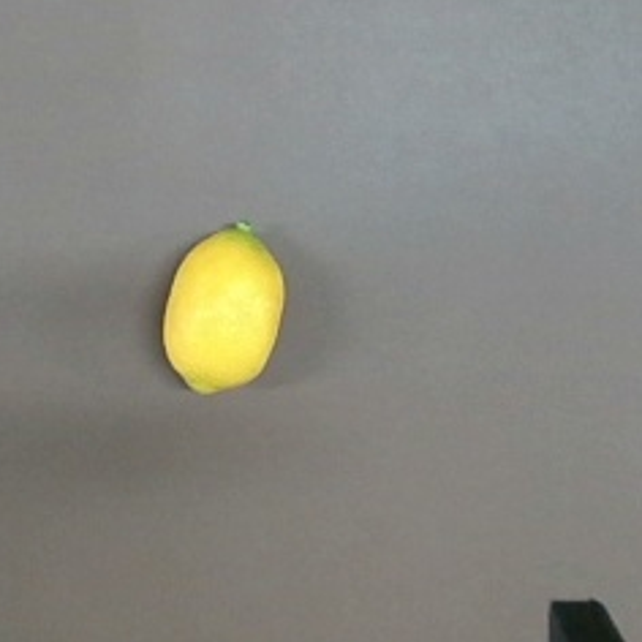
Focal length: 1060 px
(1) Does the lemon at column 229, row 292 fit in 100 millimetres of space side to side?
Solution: yes
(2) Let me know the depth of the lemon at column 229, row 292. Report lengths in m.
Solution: Approximately 0.534 metres.
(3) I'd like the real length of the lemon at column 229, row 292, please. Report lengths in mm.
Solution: About 90 millimetres.
